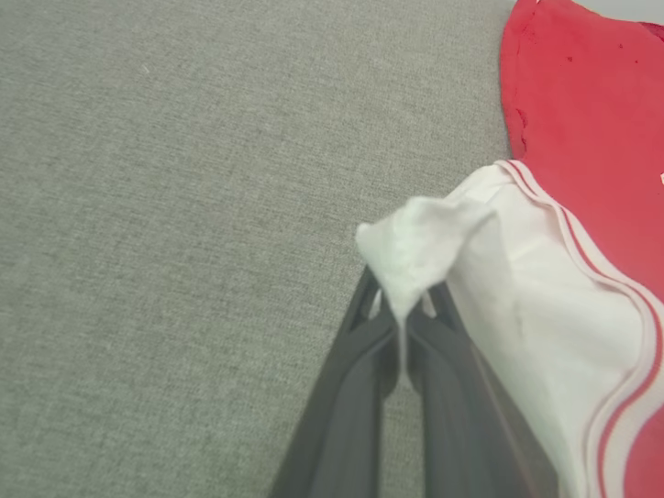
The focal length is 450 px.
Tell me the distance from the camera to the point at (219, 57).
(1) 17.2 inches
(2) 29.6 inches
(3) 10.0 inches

(3)

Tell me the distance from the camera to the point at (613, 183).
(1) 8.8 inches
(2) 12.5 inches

(1)

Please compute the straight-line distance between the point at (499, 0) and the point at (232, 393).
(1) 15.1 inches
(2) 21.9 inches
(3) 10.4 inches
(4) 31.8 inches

(1)

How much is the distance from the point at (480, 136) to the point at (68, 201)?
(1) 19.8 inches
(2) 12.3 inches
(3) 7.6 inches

(3)

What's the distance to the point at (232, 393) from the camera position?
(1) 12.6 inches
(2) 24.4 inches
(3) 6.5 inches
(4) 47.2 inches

(3)

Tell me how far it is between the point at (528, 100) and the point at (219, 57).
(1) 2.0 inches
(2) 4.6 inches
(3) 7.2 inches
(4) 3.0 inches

(3)

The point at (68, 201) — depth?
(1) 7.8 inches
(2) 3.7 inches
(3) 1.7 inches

(1)

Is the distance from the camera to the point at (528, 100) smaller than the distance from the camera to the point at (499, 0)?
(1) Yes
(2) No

(1)

